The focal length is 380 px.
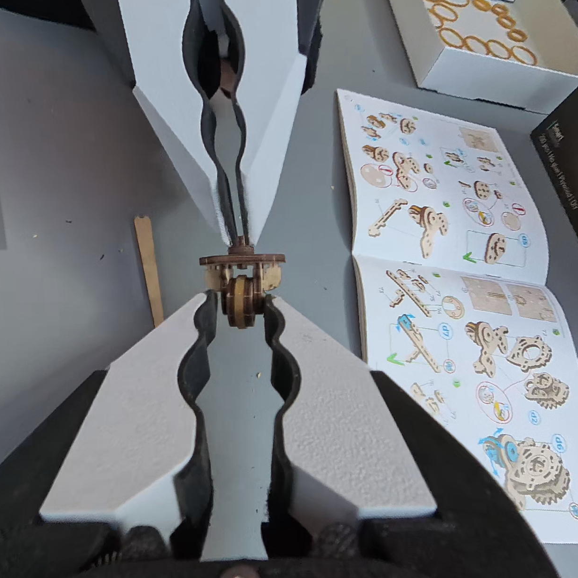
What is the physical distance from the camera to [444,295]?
242 mm

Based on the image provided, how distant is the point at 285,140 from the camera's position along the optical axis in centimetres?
14.3

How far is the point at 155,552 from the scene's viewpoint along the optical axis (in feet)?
0.169

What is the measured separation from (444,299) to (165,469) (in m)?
0.210

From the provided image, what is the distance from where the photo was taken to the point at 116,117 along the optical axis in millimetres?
236

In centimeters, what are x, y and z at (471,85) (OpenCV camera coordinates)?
(14.9, -16.8, 36.0)

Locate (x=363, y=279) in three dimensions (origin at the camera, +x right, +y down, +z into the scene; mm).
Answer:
(41, -4, 228)

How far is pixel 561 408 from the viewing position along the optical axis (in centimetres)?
23.3

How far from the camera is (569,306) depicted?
11.11 inches

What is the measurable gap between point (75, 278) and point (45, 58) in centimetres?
16.1

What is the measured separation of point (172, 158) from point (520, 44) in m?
0.454

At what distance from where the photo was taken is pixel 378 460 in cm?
7.1

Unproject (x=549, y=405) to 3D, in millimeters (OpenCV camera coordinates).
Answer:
(147, 69, 231)

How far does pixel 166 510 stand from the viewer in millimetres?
63

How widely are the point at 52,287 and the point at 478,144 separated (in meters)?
0.328

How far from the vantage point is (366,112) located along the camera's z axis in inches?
12.21
